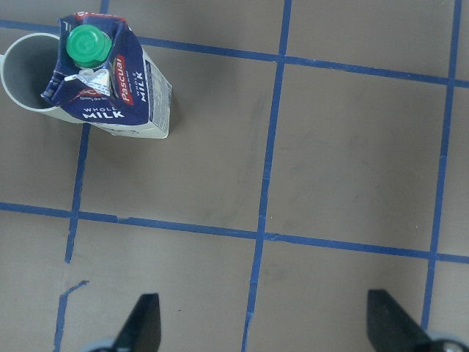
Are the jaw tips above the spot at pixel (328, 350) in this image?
yes
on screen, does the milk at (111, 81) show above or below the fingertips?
above
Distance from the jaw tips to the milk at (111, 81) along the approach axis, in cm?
11
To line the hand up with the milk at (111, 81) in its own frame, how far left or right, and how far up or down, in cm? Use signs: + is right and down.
(-11, -12)
